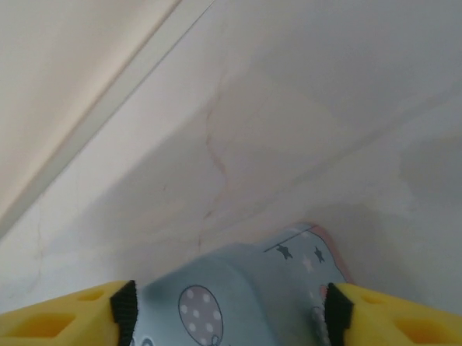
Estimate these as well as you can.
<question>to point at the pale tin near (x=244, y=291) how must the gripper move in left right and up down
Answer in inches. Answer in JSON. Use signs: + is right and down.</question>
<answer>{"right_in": 0.1, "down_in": -0.4}</answer>
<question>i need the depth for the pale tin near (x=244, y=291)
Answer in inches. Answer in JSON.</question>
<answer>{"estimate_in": 3.2}</answer>
